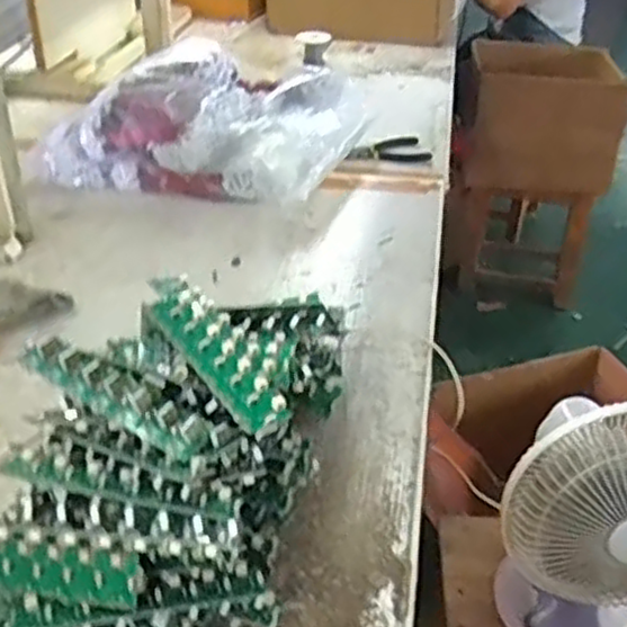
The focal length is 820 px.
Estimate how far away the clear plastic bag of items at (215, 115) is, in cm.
106.6
